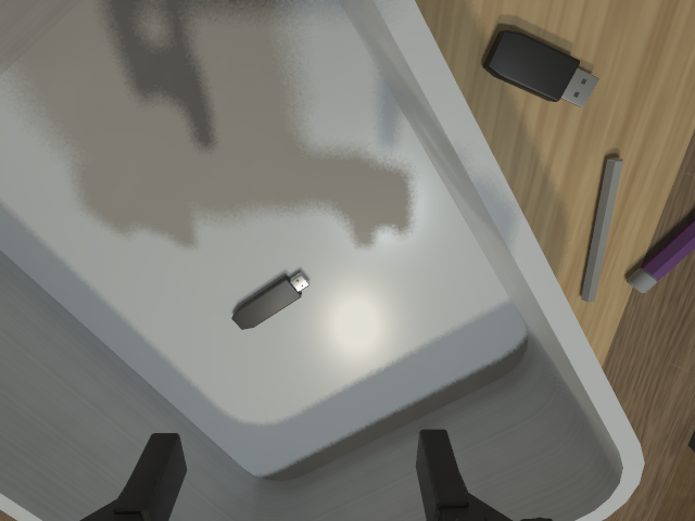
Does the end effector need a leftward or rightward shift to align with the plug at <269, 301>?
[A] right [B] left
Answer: B
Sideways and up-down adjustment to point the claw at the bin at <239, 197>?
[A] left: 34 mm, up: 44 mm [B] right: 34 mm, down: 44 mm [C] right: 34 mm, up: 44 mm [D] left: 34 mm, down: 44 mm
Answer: A
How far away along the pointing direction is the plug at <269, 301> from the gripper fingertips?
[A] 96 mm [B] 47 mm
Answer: A
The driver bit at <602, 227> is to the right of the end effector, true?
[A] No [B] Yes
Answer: B
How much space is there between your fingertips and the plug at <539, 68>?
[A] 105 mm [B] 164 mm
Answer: B
